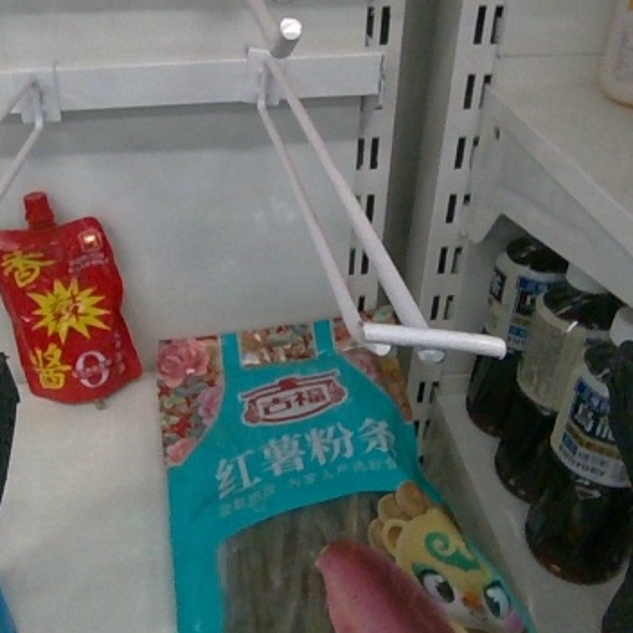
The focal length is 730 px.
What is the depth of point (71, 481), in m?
0.517
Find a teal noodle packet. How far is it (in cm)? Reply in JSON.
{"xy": [308, 508], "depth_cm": 44.0}
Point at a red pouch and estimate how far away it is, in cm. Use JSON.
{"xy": [56, 274], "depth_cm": 54.7}
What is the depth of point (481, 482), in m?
0.578
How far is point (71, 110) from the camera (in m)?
0.465
